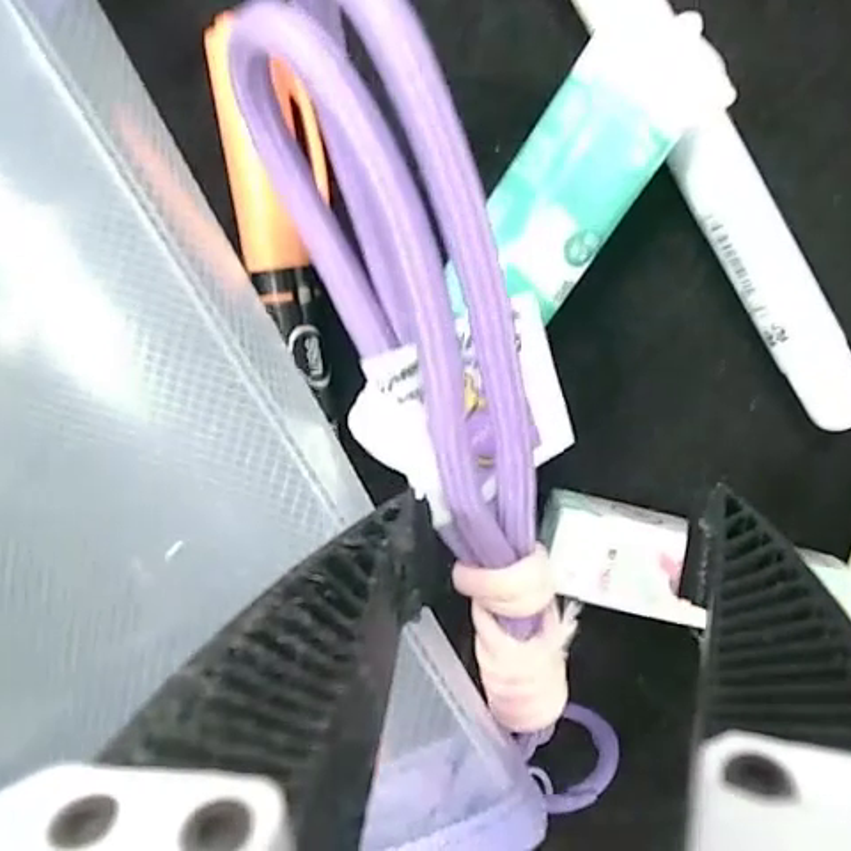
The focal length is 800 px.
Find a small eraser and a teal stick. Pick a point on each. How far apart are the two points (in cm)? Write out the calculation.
Small eraser: at (623, 559), depth: about 14.7 cm
Teal stick: at (589, 169), depth: about 13.3 cm
Offset across the image: about 6.7 cm
Depth offset = 14.7 - 13.3 = 1.4 cm
Total distance = sqrt(offset across the image^2 + depth offset^2) = sqrt(6.7^2 + 1.4^2) = 6.8 cm
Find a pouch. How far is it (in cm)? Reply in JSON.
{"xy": [80, 461], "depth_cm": 14.4}
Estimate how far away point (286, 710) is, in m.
0.091
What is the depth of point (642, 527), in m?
0.146
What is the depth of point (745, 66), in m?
0.147
